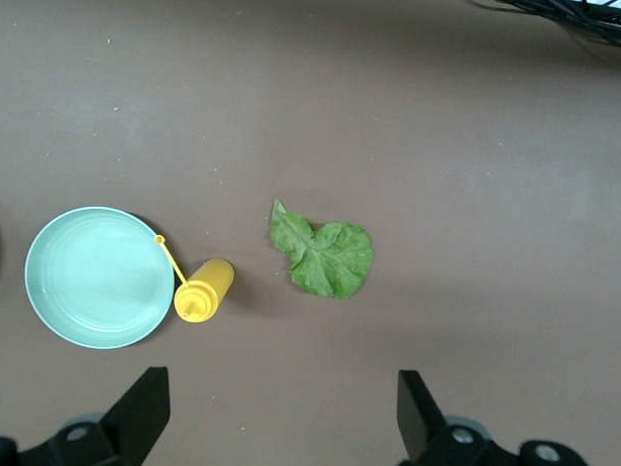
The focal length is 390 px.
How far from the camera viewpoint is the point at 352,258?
0.565 meters

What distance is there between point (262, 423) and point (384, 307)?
25.8cm

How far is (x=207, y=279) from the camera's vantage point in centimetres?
43.2

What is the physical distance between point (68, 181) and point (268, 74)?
12.36 inches

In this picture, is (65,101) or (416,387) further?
(65,101)

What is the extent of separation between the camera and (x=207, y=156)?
1.788 ft

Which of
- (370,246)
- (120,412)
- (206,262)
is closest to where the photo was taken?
(120,412)

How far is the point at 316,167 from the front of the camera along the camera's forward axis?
55.4cm

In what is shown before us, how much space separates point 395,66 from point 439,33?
0.251 feet

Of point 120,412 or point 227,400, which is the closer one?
point 120,412

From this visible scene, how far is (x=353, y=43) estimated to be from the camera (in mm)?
538

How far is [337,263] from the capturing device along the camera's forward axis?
0.564 meters

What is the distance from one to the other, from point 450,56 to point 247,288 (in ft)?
1.436

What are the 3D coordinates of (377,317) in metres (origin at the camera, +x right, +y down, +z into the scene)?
(0.099, 0.126, 0.582)

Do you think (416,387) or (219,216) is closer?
(416,387)

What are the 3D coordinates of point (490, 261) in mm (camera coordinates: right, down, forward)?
(269, 43, 582)

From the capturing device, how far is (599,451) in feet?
2.050

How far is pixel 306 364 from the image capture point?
0.585 m

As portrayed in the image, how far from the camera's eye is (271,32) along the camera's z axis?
0.531 meters

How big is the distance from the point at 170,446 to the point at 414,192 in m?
0.530

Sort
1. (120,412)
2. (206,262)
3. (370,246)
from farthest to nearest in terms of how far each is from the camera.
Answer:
(370,246) > (206,262) > (120,412)

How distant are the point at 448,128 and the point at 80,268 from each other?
0.559 m

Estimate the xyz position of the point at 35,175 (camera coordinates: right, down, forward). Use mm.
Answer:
(-379, -80, 537)
